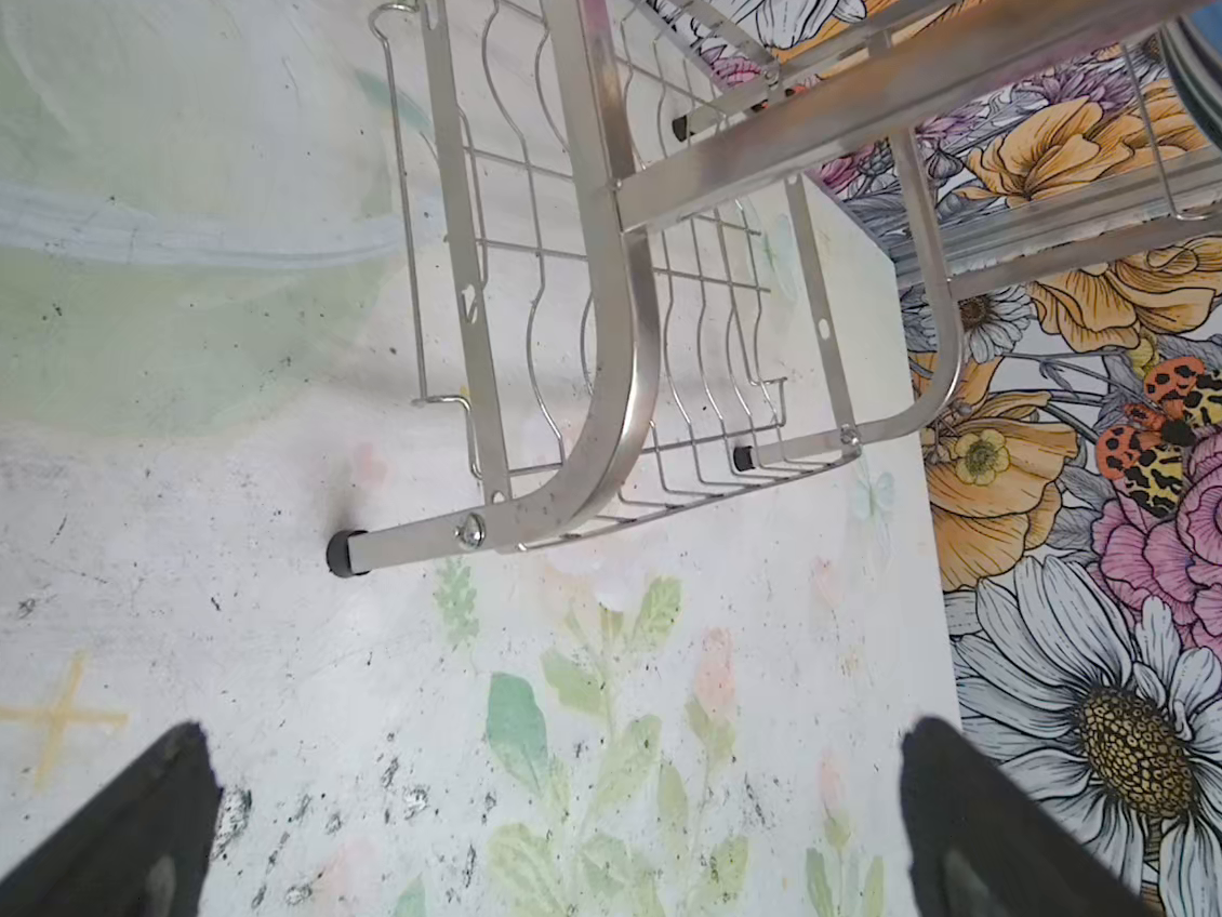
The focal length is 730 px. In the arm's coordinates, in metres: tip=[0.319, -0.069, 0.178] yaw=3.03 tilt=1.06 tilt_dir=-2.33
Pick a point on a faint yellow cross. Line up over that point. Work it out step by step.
Faint yellow cross: pixel (62, 723)
Going straight down, the gripper lands at: (119, 676)
Offset right in the image ≈ -0.013 m
Offset up in the image ≈ -0.011 m
Image right, in the arm's axes = (cos(yaw), sin(yaw)) = (cos(3.03), sin(3.03)) = (-0.994, 0.111)
Image up, in the arm's axes = (-sin(yaw), cos(yaw)) = (-0.111, -0.994)
Move = offset right × image right + offset up × image up = -0.013 × (-0.994, 0.111) + (-0.011) × (-0.111, -0.994) = (0.014, 0.009) m
Goal = tip + move = (0.319, -0.069) + (0.014, 0.009) = (0.333, -0.060) m
Length of the move = √(0.014² + 0.009²) = 0.017 m
Lined up before the move (within 0.02 m)? 0.017 < 0.02, so yes
